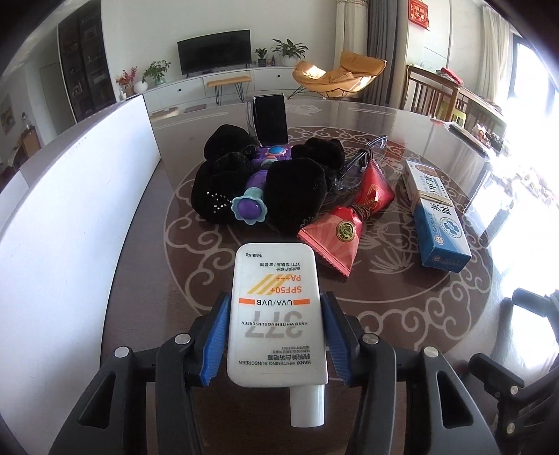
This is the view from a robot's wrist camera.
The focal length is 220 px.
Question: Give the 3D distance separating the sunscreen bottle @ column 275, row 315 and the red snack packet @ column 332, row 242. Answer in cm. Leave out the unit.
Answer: 6.2

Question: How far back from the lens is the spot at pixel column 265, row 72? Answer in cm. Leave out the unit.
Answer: 197.0

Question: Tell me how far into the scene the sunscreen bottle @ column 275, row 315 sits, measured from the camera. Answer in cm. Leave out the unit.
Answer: 10.3

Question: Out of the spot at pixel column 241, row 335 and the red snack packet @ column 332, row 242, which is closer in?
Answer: spot at pixel column 241, row 335

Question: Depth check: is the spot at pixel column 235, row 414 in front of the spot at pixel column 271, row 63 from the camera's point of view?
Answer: yes

